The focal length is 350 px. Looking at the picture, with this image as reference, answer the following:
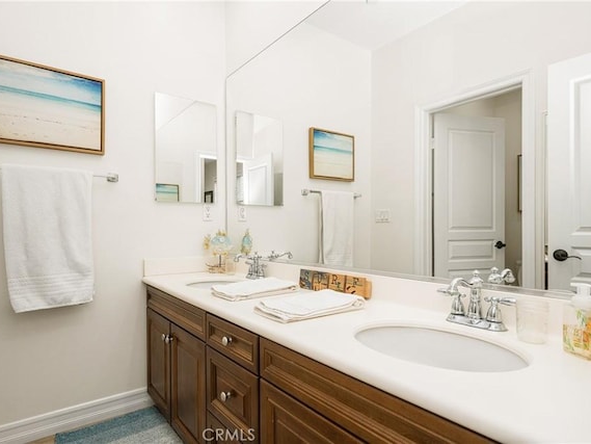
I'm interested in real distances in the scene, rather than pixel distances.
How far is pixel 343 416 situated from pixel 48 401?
66.4 inches

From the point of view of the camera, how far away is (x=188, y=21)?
7.02ft

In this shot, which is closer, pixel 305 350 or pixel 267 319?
pixel 305 350

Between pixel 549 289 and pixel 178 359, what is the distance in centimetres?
142

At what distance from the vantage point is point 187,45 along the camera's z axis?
2140mm

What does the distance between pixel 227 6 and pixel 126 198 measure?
1431mm

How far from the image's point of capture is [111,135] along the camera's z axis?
185cm

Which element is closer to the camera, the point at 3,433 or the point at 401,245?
the point at 401,245

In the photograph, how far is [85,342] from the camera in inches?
69.9

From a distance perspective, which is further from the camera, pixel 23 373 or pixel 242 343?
pixel 23 373

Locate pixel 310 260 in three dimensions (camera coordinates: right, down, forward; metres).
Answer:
(0.07, 0.19, 1.72)

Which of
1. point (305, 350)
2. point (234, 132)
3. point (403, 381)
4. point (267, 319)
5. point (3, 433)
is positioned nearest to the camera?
point (403, 381)

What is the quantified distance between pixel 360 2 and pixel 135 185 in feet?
4.78

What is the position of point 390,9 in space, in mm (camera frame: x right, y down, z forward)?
(369, -831, 1373)

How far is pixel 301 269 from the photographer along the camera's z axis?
5.25ft

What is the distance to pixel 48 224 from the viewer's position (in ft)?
5.26

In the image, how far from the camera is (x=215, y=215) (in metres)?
2.25

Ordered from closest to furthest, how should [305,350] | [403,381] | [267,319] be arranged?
[403,381] → [305,350] → [267,319]

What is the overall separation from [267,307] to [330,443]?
44cm

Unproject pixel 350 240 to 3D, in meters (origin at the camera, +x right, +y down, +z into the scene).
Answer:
(0.23, 0.08, 1.49)

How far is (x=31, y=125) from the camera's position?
1.61 meters

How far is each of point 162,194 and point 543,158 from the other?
5.90ft

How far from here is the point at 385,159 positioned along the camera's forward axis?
1.35 m
